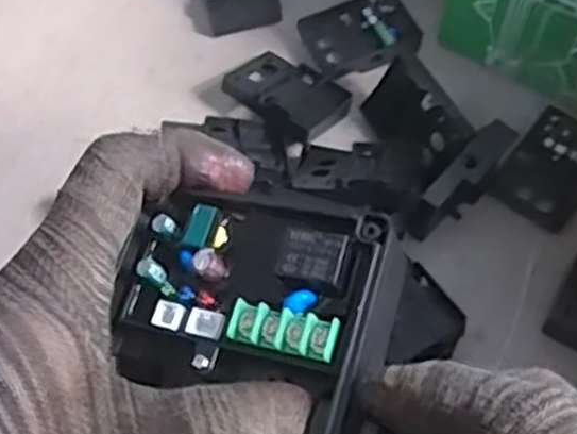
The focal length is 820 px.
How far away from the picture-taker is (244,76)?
36.23 inches

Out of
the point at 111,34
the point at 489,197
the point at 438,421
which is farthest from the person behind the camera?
the point at 111,34

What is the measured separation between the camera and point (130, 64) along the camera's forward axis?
965 millimetres

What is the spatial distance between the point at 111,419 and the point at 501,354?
0.65 meters

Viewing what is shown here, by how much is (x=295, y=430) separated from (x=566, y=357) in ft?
2.06

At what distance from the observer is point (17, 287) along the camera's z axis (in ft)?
0.75

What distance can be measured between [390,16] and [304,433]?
2.602 feet

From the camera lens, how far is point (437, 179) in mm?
808

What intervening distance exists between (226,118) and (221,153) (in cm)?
63.2

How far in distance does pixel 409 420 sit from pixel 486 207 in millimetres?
693

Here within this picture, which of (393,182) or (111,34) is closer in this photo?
(393,182)

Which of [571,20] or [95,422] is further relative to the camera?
[571,20]

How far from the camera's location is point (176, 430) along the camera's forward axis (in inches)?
8.44

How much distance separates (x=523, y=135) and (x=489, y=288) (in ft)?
0.56

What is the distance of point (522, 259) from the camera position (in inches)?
33.60

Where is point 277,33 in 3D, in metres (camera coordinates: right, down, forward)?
(-0.013, -0.217, 0.966)

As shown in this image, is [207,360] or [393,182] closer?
[207,360]

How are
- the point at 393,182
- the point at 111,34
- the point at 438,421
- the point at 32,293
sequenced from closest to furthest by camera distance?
the point at 438,421 < the point at 32,293 < the point at 393,182 < the point at 111,34

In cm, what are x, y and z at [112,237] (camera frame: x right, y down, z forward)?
(-5.3, 0.6, 24.5)

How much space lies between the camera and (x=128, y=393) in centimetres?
22.1

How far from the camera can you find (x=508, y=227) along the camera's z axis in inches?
34.17

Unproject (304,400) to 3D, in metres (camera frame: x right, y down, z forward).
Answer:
(0.004, 0.050, 0.228)

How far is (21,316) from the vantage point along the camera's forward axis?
0.22 metres
